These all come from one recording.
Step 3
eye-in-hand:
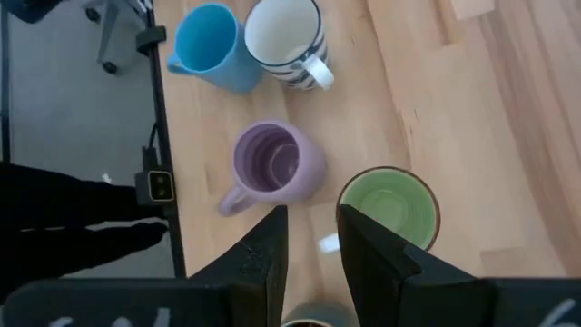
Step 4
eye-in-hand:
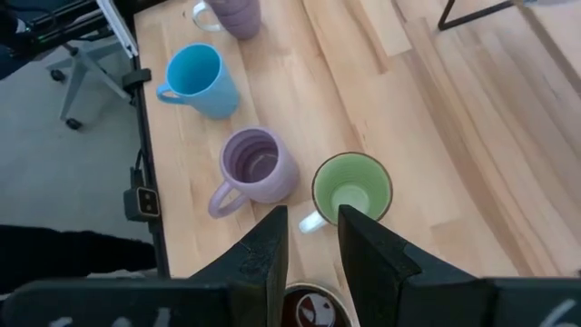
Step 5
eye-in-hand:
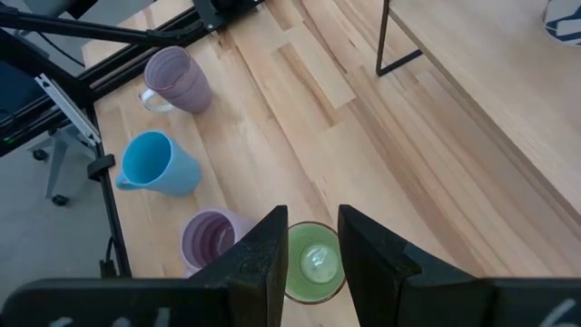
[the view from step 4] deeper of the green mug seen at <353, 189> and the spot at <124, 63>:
spot at <124, 63>
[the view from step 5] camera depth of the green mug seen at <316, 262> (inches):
16.4
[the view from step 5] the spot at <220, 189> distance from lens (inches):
19.6
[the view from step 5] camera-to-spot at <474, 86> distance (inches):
11.9
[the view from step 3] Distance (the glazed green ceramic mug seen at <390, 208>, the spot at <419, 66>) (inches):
7.0
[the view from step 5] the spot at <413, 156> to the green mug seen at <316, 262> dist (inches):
8.3
